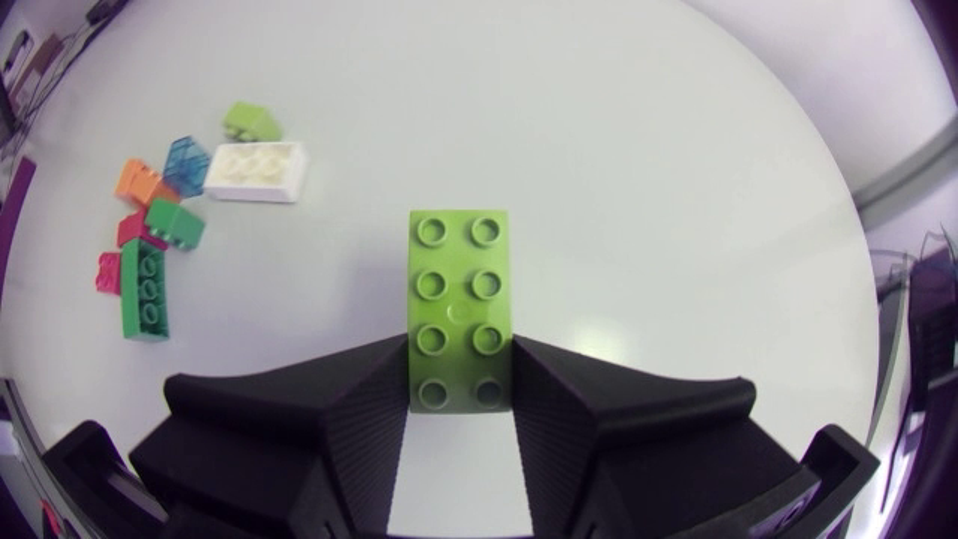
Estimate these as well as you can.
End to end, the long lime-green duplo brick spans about 6.3 centimeters.
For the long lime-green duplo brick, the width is 3.1 centimeters.
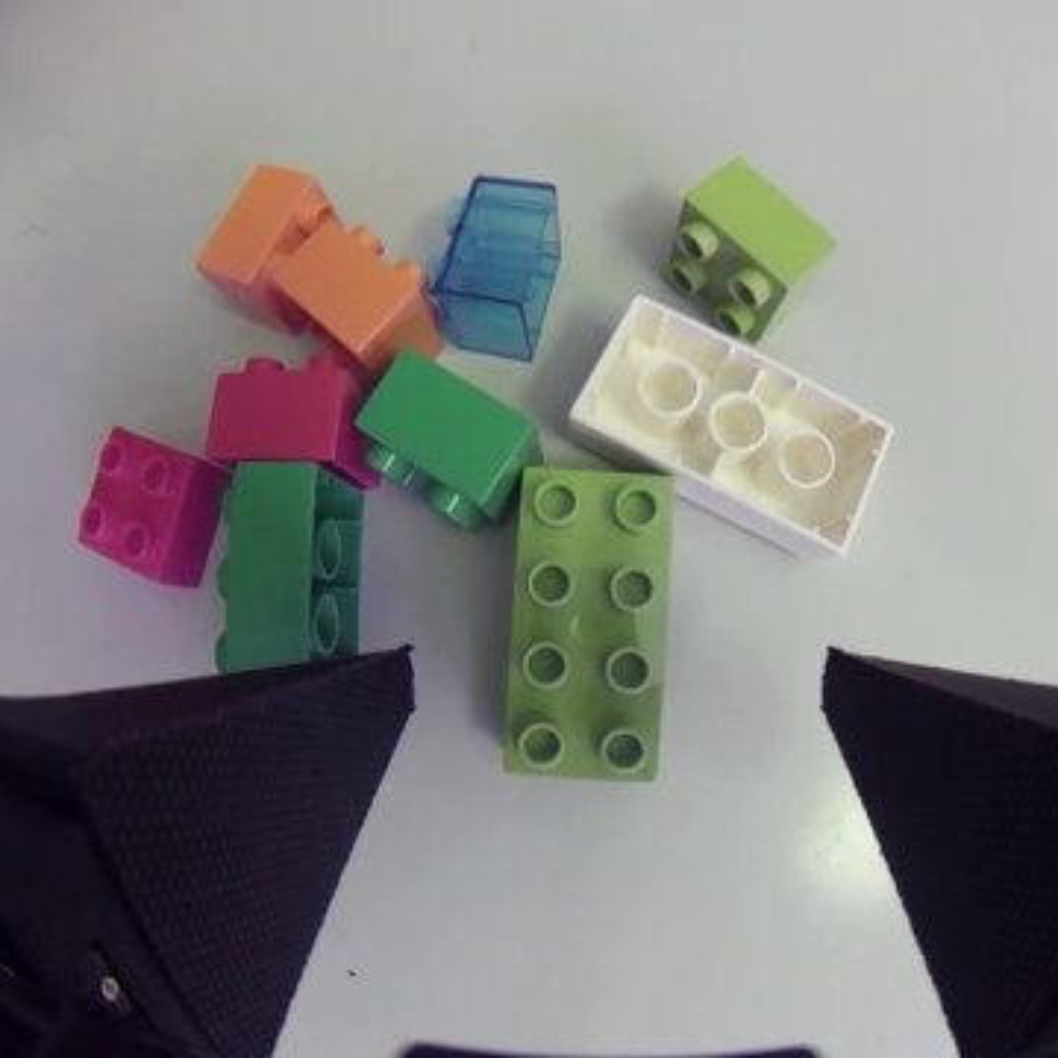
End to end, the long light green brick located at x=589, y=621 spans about 6.1 centimeters.
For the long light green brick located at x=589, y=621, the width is 3.0 centimeters.
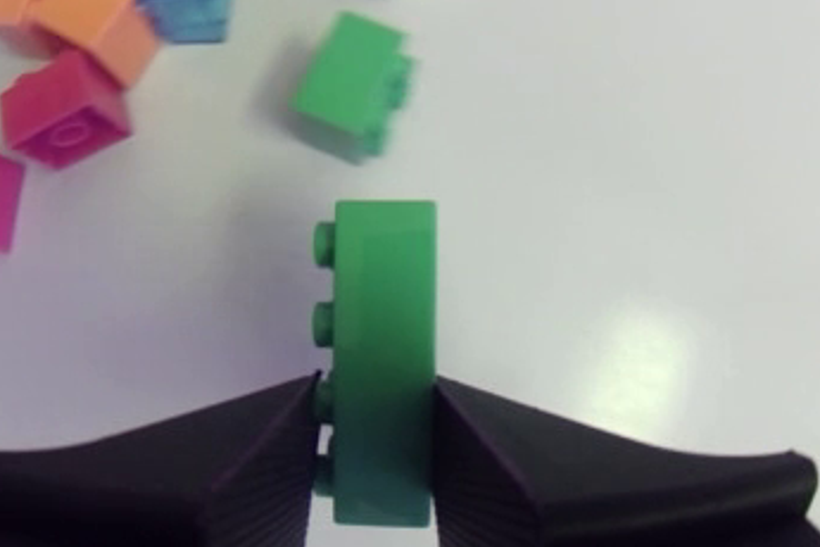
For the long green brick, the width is 1.9 centimeters.
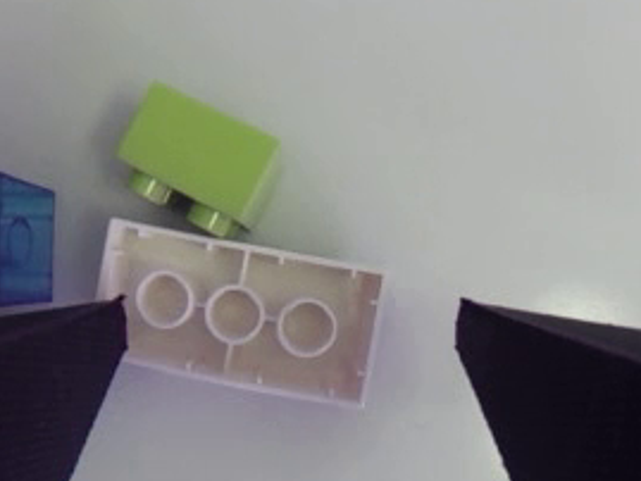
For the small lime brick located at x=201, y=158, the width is 2.1 centimeters.
